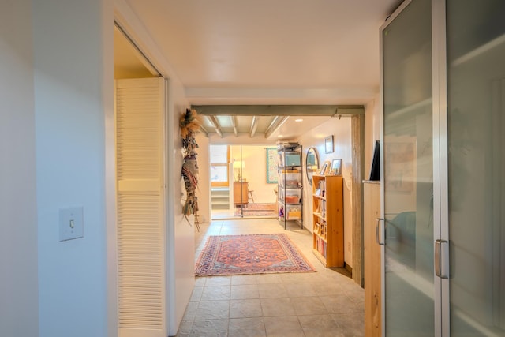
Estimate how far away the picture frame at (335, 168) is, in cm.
348.8
